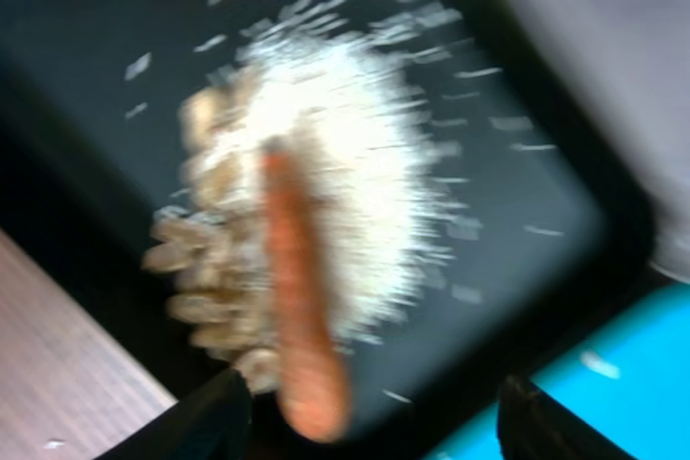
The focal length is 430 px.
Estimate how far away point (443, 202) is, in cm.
19.0
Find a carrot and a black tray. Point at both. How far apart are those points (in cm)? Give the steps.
Carrot: at (313, 375), depth ~ 17.0 cm
Black tray: at (65, 170), depth ~ 18.6 cm
Offset in the image plane ~ 13.9 cm
Depth offset = 18.6 - 17.0 = 1.6 cm
Total distance = sqrt(offset in the image plane**2 + depth offset**2) = sqrt(13.9**2 + 1.6**2) = 14.0 cm
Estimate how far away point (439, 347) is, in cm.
20.2
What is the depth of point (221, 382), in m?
0.084
